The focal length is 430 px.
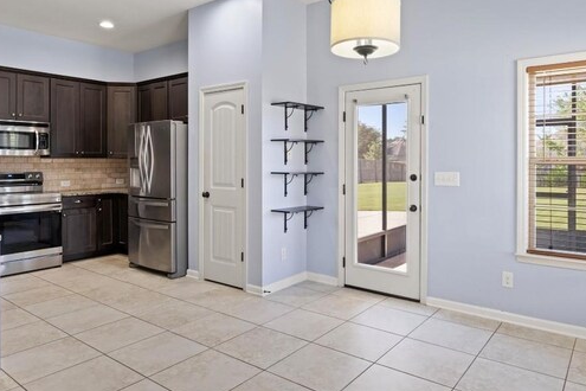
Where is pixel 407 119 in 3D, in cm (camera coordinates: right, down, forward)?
(108, -72, 397)

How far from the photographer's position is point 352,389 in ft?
8.28

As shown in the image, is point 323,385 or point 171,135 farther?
point 171,135

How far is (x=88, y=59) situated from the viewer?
19.7 ft

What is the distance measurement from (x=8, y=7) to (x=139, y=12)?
4.55 ft

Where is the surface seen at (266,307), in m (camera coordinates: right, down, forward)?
(-0.24, 1.01, 3.90)

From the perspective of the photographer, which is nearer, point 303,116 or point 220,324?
point 220,324

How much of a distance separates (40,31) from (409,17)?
15.2 feet

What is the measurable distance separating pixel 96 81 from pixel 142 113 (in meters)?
0.76

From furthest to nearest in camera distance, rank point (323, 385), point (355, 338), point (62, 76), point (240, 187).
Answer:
point (62, 76) > point (240, 187) > point (355, 338) > point (323, 385)

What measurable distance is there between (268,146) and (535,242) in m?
2.49

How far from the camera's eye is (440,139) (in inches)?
149

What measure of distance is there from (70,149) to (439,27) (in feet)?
15.8

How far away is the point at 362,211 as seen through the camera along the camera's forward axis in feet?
14.3

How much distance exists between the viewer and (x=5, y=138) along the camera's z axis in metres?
5.06

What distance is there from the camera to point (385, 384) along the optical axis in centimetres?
258

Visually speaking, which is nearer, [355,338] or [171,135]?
[355,338]

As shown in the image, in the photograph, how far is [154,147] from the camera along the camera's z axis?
490cm

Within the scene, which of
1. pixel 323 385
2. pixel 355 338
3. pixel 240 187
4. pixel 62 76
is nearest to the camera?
pixel 323 385

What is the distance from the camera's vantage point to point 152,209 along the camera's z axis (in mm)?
5019

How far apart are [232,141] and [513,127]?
2.62 metres

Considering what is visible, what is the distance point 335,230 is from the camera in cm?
454

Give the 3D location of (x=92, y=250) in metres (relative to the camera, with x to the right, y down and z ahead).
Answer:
(-2.71, 0.74, 5.79)
